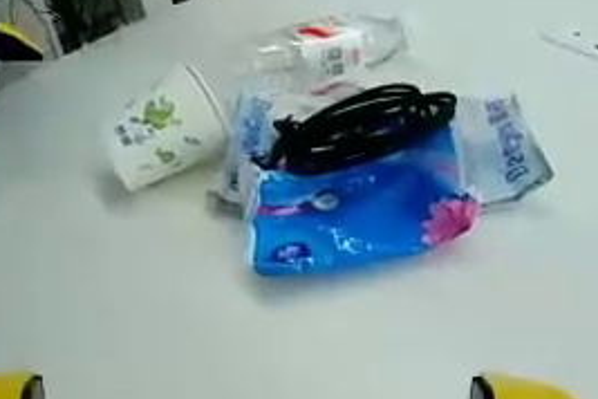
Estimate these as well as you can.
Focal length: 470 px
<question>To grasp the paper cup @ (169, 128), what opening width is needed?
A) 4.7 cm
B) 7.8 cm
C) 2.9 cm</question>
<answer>B</answer>
